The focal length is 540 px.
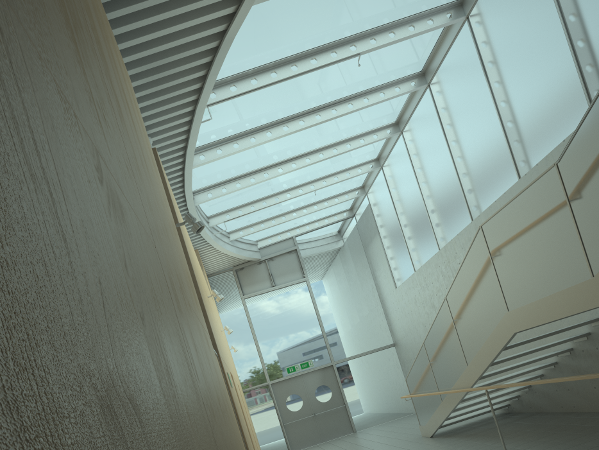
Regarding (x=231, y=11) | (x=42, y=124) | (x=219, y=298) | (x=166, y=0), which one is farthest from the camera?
(x=219, y=298)

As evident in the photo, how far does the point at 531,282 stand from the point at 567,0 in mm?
3287

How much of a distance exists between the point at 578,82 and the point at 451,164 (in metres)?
3.50

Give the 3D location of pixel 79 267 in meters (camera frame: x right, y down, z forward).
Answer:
(-0.28, 0.05, 0.69)

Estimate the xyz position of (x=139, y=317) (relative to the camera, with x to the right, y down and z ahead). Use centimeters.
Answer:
(-30, 17, 103)

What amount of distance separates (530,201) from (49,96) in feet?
16.7

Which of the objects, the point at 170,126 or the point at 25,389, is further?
the point at 170,126

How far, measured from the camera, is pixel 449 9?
905 centimetres

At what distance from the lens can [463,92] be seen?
9506mm

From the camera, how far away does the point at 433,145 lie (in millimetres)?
10913

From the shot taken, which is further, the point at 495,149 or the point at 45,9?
the point at 495,149

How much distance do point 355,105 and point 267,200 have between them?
3.72 m

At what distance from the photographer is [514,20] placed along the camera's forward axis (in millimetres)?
7946

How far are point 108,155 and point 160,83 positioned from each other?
5.74m

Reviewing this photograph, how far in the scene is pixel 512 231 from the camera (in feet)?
18.7

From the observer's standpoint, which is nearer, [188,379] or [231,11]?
[188,379]

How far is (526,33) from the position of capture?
774cm

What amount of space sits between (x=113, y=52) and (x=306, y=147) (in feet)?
27.4

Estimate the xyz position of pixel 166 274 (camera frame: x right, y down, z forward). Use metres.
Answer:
(-0.47, 0.17, 1.98)

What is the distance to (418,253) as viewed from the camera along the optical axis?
41.6 feet

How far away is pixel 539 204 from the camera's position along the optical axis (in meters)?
5.21

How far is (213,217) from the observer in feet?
43.1

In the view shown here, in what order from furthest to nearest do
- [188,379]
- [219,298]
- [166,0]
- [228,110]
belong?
1. [228,110]
2. [219,298]
3. [166,0]
4. [188,379]
